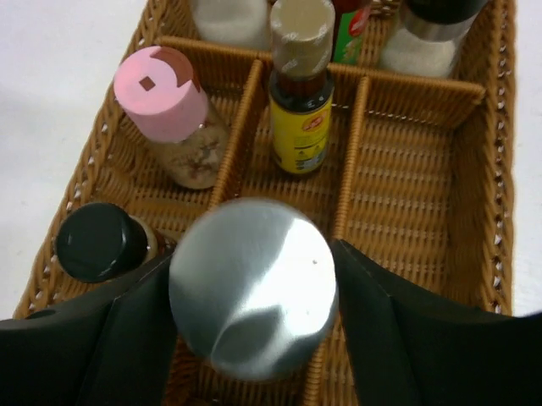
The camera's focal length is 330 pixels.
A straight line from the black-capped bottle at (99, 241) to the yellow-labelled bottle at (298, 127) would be 125 millimetres long.
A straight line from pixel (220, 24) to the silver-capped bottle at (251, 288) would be 231 millimetres long.
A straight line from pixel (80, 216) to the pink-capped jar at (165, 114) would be 70 millimetres long.
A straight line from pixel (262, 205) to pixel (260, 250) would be 15 millimetres long.
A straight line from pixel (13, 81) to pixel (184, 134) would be 261 millimetres long.
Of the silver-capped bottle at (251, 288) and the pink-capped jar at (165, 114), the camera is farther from the pink-capped jar.
